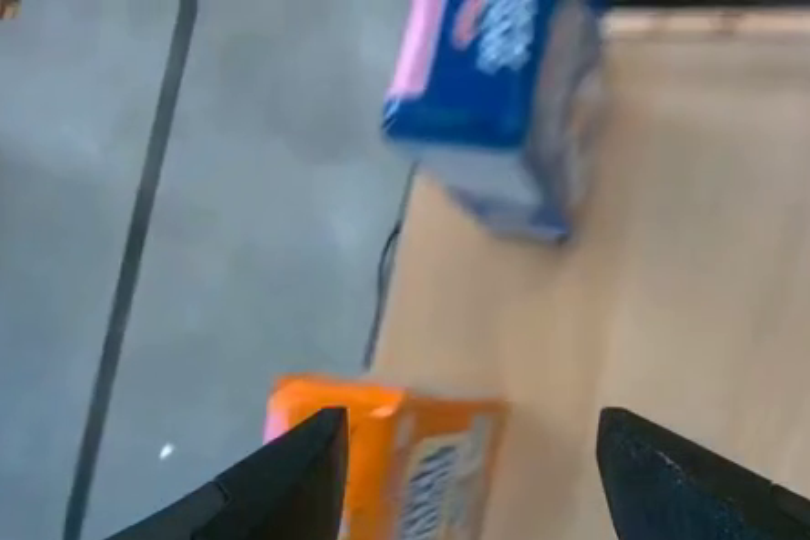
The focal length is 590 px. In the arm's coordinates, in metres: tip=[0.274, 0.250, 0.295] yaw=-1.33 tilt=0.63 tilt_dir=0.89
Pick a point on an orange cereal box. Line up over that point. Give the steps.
Orange cereal box: pixel (425, 436)
Going straight down, the gripper lands at: (600, 427)
Offset right in the picture: about -0.035 m
Offset up in the picture: about -0.002 m
Picture right, in the arm's axes = (cos(yaw), sin(yaw)) = (cos(-1.33), sin(-1.33)) = (0.238, -0.971)
Picture up, in the arm's axes = (-sin(yaw), cos(yaw)) = (0.971, 0.238)
Move = offset right * picture right + offset up * picture up = -0.035 * (0.238, -0.971) + (-0.002) * (0.971, 0.238) = (-0.010, 0.034) m
Target = tip + move = (0.274, 0.250) + (-0.010, 0.034) = (0.264, 0.284) m
Length of the move = sqrt((-0.010)^2 + 0.034^2) = 0.035 m
Lined up before moving (within 0.02 m)? 0.035 >= 0.02, so no
